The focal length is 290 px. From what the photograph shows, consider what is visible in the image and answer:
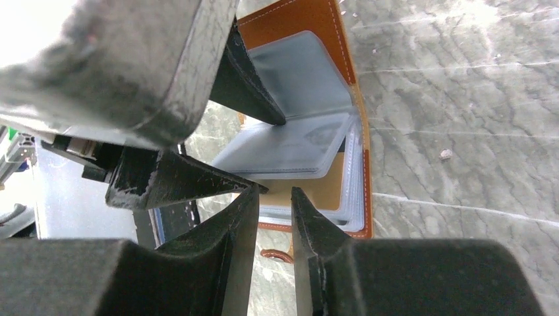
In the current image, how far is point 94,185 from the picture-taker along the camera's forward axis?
0.425m

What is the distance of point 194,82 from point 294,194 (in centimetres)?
9.3

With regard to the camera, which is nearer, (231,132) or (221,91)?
(221,91)

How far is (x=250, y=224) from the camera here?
11.2 cm

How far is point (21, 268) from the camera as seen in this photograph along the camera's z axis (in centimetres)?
3.1

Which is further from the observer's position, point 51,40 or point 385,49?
point 385,49

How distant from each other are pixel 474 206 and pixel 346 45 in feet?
0.361

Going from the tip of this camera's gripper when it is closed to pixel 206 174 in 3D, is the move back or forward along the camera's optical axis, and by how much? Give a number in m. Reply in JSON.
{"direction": "back", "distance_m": 0.019}

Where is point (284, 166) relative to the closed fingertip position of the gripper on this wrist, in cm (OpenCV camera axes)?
(0.6, -1.3, 1.2)

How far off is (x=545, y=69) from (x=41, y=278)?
0.610 feet

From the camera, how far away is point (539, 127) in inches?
5.22

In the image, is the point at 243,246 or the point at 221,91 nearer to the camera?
the point at 243,246

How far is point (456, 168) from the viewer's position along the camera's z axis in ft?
0.502

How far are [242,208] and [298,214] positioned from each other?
0.072ft

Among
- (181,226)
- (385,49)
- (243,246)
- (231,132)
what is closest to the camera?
(243,246)

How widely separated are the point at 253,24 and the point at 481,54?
0.125m

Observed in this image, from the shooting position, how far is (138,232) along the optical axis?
1.139ft

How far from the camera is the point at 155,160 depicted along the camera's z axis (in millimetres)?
84

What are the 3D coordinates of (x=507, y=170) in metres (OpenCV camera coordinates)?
(0.110, 0.007, 0.140)

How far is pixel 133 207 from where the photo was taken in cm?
8.1

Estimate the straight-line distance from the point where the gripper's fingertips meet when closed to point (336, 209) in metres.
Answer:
0.040

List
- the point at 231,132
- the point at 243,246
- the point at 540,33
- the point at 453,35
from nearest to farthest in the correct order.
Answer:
the point at 243,246 → the point at 540,33 → the point at 453,35 → the point at 231,132

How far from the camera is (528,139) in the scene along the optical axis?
0.135m

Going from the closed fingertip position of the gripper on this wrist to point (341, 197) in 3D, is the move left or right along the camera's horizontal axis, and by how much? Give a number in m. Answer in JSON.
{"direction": "right", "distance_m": 0.039}

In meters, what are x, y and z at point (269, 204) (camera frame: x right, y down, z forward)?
(-0.010, 0.032, 0.194)

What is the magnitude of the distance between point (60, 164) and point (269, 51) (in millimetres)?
535

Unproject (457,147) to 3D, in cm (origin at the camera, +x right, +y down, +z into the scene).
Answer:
(9.3, -0.5, 15.2)
